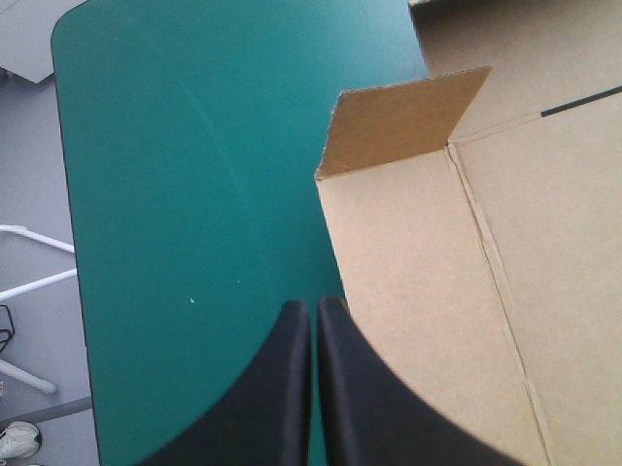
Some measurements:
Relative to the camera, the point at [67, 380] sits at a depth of 144 cm.
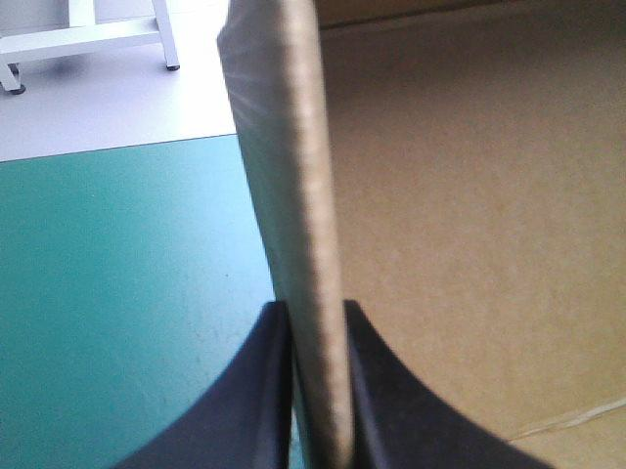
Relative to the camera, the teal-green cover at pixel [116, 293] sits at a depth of 41 cm.
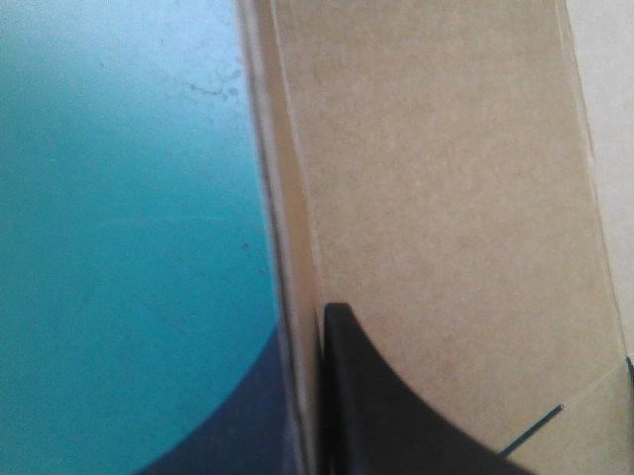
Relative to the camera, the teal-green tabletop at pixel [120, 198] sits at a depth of 34 cm.
